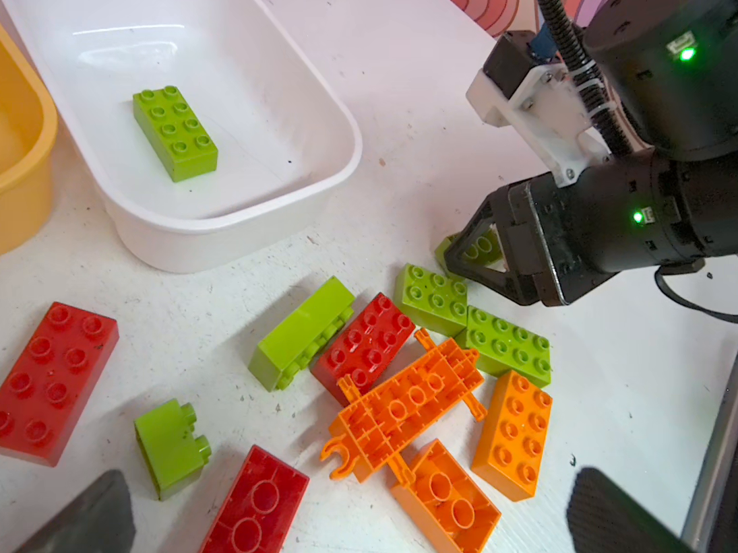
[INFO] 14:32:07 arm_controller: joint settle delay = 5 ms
Q: If we only count the gripper's forward direction, how far is the small green brick at (x=170, y=450) from the fingertips (inches)? A rough figure will do. Use a full sentence.
A: In the gripper's forward direction, the gap from the tips to the small green brick at (x=170, y=450) measures 3 in.
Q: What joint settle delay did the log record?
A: The log recorded a joint settle delay of 5 ms.
Q: Is the gripper to the left of the small green brick at (x=170, y=450) in the image? Yes or no?
A: no
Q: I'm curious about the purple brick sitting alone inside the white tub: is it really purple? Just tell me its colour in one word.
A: Green
Q: Robot, how far are your fingertips from the red brick at (x=241, y=543) (inches)? A rough figure will do. Use a full sentence.
A: The red brick at (x=241, y=543) sits 5 in from the gripper's fingertips.
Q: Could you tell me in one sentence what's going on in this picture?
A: A black robot gripper is at a green toy brick on a white table scattered with red, green and orange building bricks, beside a white tub with one green brick in it and part of a yellow container.
